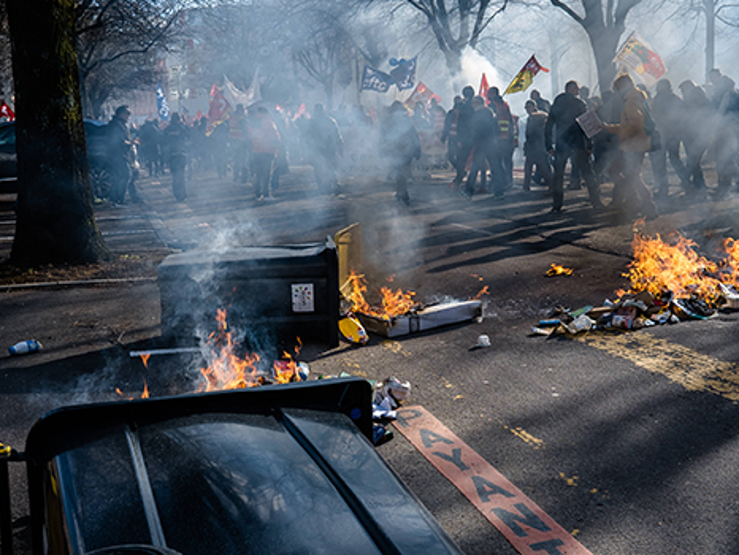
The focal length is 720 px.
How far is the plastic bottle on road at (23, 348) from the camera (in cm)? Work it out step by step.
Edges: (8, 351), (41, 344)
True size ~ 26.2 cm
Size in pixels = sqrt((41 - 8)**2 + (351 - 344)**2) = 34 px
Depth = focal length * true size / size in pixels = 720 * 26.2 / 34 = 554.8 cm
